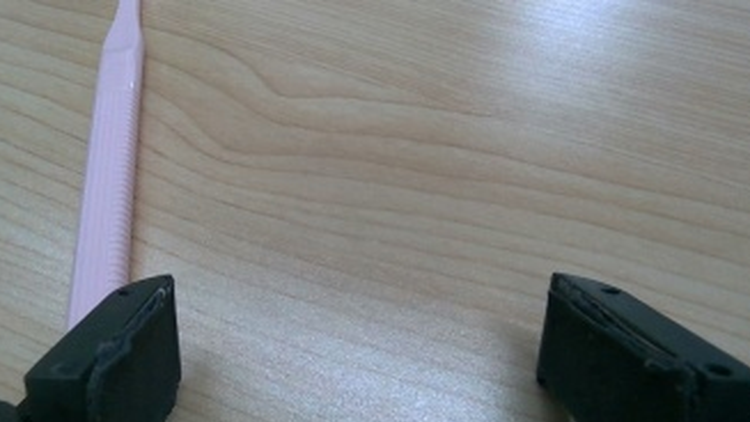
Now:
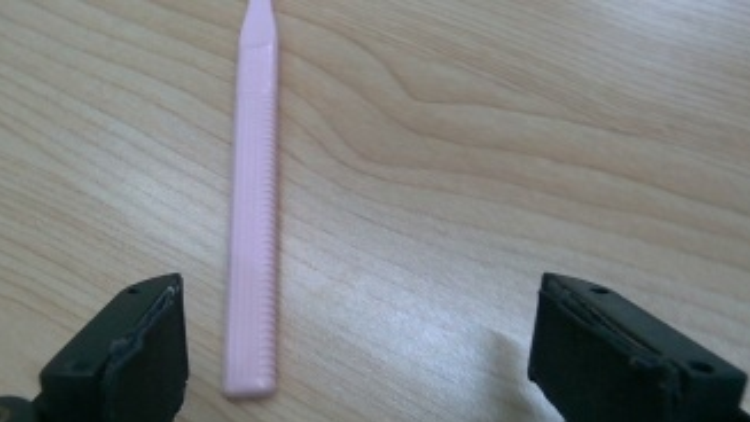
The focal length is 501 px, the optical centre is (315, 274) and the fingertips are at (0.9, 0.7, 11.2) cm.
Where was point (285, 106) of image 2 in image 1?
[149, 106]
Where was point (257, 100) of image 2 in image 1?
[115, 97]
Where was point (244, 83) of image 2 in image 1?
[103, 83]
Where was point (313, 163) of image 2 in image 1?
[176, 157]
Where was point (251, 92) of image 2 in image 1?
[109, 90]
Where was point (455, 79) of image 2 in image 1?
[317, 77]
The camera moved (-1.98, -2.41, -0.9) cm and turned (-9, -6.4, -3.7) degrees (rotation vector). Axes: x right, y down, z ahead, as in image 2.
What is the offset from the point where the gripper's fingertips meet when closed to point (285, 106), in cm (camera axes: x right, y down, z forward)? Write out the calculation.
Match in image 1: (149, 106)
Lens distortion: small
Corrected for the turn = (149, 106) rotated by (9, 6.4, 3.7) degrees = (214, 10)
Disparity in y = 10 - 106 = -96 px
Pixels from centre = 10 - 274 = -264 px
Depth = (focal length * move down - pixels from centre * move ahead) / disparity = (501 * (-2.41) - (-264) * (-0.9)) / (-96) = (-1207.41 - 237.6) / (-96) = -1445.01 / (-96) = 15.1 cm
Right of the camera = (x - centre x) * depth / focal length = (285 - 315) * 15.1 / 501 = -0.9 cm
Down from the camera = (y - centre y) * depth / focal length = (106 - 274) * 15.1 / 501 = -5.1 cm
From the fingertips = (right, down, depth) - fingertips = (-0.9, -5.1, 15.1) - (0.9, 0.7, 11.2) = (-1.8, -5.8, 3.9) cm
Is that point where the fingertips would close? no
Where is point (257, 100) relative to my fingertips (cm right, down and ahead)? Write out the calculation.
Match in image 1: (115, 97)
Lens distortion: small
Corrected for the turn = (115, 97) rotated by (9, 6.4, 3.7) degrees = (180, 0)
Disparity in y = 0 - 100 = -100 px
Pixels from centre = 0 - 274 = -274 px
Depth = (focal length * move down - pixels from centre * move ahead) / disparity = (501 * (-2.41) - (-274) * (-0.9)) / (-100) = (-1207.41 - 246.6) / (-100) = -1454.01 / (-100) = 14.5 cm
Right of the camera = (x - centre x) * depth / focal length = (257 - 315) * 14.5 / 501 = -1.7 cm
Down from the camera = (y - centre y) * depth / focal length = (100 - 274) * 14.5 / 501 = -5.0 cm
From the fingertips = (right, down, depth) - fingertips = (-1.7, -5.0, 14.5) - (0.9, 0.7, 11.2) = (-2.6, -5.7, 3.3) cm
Is that point where the fingertips would close? no
